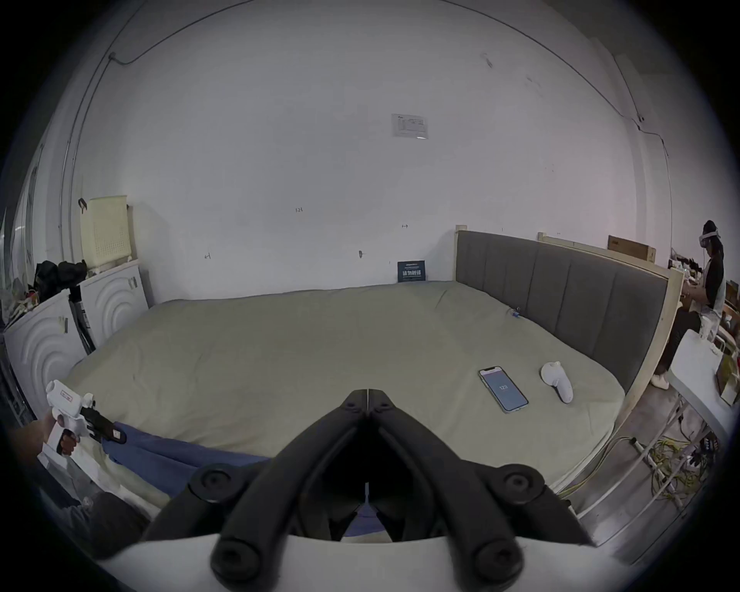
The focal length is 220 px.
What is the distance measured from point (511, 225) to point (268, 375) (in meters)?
1.694

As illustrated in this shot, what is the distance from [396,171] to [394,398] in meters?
1.181

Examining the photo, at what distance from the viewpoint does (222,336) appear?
0.690 meters

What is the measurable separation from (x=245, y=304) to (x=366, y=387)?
0.874 meters

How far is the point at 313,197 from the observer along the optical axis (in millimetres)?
1124

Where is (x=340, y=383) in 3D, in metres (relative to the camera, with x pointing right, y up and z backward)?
(-0.070, -0.208, -0.495)

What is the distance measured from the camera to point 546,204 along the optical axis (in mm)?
1307

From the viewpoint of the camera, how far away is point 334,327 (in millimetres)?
768

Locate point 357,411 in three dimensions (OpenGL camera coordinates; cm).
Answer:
(-0.6, -5.0, -8.7)

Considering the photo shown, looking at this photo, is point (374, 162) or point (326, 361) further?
point (374, 162)

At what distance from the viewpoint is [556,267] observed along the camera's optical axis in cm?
53.3

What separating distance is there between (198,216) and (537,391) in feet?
5.767

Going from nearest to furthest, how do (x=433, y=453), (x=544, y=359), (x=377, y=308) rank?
(x=433, y=453) → (x=544, y=359) → (x=377, y=308)

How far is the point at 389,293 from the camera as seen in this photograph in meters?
1.118

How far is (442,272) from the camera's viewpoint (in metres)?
1.371

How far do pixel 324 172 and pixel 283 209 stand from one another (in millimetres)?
310

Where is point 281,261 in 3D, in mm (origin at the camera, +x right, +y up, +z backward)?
(-522, 207, -1208)

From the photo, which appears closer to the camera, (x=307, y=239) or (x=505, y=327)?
(x=505, y=327)

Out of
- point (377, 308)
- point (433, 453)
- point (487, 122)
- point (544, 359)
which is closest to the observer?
point (433, 453)

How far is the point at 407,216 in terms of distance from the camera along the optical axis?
1234mm

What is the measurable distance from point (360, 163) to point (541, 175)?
57.28 inches

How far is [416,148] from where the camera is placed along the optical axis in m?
1.104

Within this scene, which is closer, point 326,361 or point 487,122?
point 326,361
